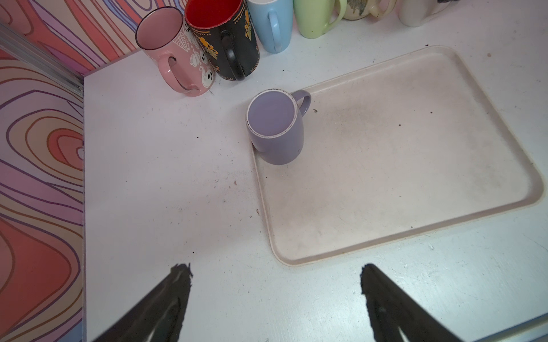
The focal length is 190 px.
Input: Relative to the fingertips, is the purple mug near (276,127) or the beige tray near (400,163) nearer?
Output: closer: the purple mug
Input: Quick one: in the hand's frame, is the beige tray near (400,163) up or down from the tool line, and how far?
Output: down 0.041 m
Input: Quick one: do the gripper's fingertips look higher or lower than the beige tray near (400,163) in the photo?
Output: lower
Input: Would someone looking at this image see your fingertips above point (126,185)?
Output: no
